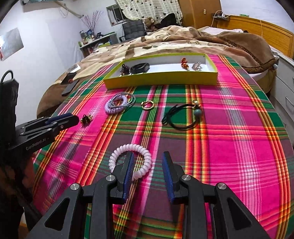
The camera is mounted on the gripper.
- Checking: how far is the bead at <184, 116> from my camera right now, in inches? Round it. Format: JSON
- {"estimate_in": 7}
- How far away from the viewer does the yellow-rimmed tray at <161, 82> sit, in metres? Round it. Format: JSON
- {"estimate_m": 0.26}
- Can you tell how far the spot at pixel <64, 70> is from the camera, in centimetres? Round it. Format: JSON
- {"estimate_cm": 155}
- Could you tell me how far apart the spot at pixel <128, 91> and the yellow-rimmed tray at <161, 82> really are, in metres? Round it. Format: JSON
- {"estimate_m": 0.08}
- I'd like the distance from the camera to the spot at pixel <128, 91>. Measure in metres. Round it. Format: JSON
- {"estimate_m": 0.28}
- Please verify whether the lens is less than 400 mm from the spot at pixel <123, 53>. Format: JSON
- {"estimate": false}
